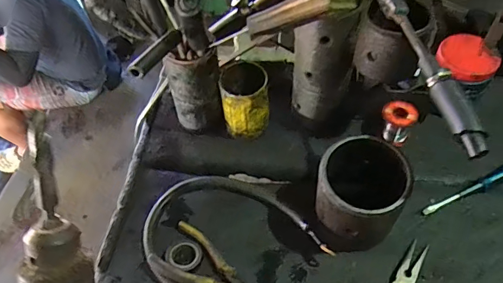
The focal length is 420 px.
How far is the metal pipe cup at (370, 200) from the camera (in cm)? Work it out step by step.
Endpoints: (363, 135), (363, 250)
Actual size: about 15.6 cm
Size in the image = 250 - 135 = 115 px
Distance = focal length * actual size / size in the image = 420 * 15.6 / 115 = 57.0 cm
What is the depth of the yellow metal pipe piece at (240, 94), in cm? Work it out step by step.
Endpoints: (243, 60), (245, 138)
Actual size: about 12.6 cm
Size in the image = sqrt((245 - 243)^2 + (138 - 60)^2) = 78 px
Distance = focal length * actual size / size in the image = 420 * 12.6 / 78 = 67.8 cm
